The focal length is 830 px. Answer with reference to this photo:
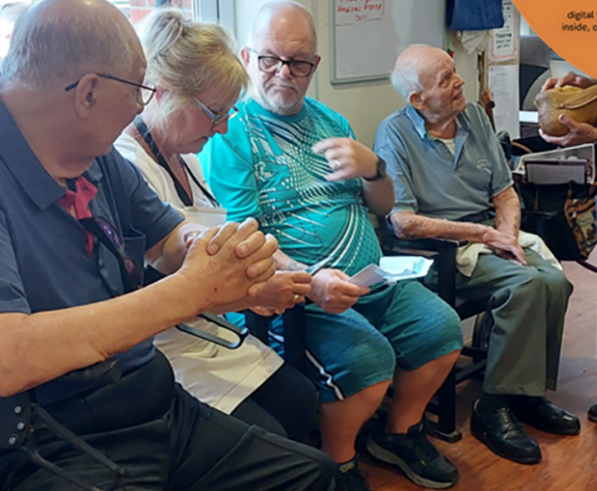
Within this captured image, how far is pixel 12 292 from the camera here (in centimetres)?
117

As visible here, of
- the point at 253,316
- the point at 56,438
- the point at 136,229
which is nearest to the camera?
the point at 56,438

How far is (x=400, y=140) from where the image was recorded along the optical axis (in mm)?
2730

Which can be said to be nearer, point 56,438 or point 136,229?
point 56,438

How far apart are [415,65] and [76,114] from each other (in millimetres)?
1684

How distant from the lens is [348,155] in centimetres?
230

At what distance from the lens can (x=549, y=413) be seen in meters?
2.69

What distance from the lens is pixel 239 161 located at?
226 cm

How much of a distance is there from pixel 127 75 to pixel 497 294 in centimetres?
159

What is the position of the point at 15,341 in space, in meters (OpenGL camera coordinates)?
(-0.39, -0.13, -1.14)

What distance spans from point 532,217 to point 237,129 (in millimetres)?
1229

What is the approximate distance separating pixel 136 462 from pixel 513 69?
2.91 metres

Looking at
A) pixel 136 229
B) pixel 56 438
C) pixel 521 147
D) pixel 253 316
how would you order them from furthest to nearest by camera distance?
pixel 521 147 > pixel 253 316 > pixel 136 229 > pixel 56 438

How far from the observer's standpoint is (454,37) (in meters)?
3.36

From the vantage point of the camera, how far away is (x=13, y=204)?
1284 millimetres

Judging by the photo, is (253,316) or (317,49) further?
(317,49)

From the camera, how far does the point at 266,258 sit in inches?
56.1

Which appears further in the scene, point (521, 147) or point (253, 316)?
point (521, 147)

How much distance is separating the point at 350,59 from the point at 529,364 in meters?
1.20

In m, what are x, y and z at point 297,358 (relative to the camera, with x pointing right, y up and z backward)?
(0.00, -0.29, -2.17)

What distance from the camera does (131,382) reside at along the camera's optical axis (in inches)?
56.5

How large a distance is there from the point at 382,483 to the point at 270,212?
0.85m

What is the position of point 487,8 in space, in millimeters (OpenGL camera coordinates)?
(745, 935, -3271)
